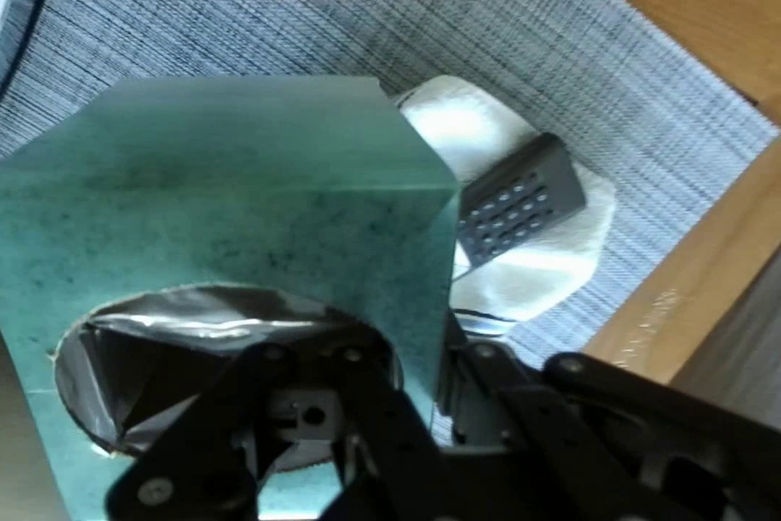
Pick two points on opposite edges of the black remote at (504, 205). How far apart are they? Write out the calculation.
Physical size ≈ 4.6 cm
Edge pixels: (487, 172), (524, 240)
Apparent size = sqrt((524 - 487)^2 + (240 - 172)^2) = 77 px
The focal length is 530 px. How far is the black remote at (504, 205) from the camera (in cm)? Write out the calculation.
Distance from the camera = focal length * physical size / apparent size = 530 * 4.6 / 77 = 31.7 cm
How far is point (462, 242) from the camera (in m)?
0.31
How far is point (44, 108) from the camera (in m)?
0.33
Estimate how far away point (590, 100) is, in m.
0.33
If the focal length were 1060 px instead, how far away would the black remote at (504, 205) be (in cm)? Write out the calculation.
Distance from the camera = focal length * physical size / apparent size = 1060 * 4.6 / 77 = 63.3 cm
